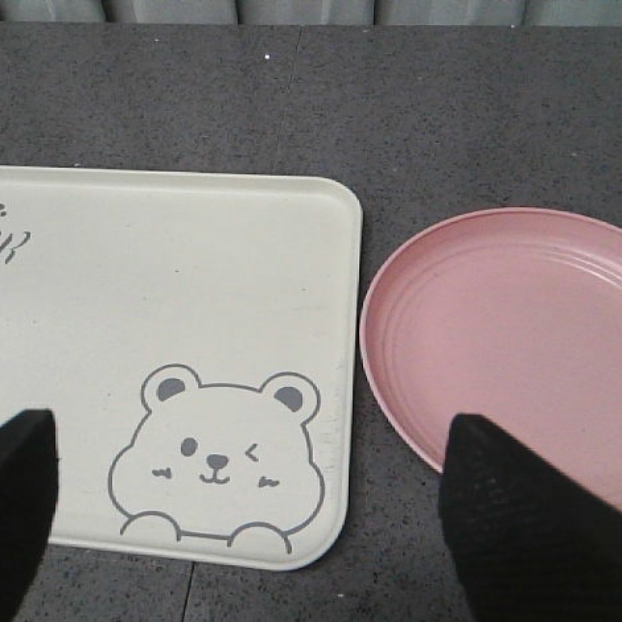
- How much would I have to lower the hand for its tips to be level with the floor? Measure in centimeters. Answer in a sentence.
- I'd estimate 22.6 cm.
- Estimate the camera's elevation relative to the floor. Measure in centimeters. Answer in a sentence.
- The camera is at 34.0 cm.
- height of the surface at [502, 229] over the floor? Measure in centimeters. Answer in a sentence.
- Its height is 2.2 cm.
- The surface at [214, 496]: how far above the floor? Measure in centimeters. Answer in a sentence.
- It's 0.0 cm up.
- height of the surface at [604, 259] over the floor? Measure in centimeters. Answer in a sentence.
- Its height is 2.0 cm.
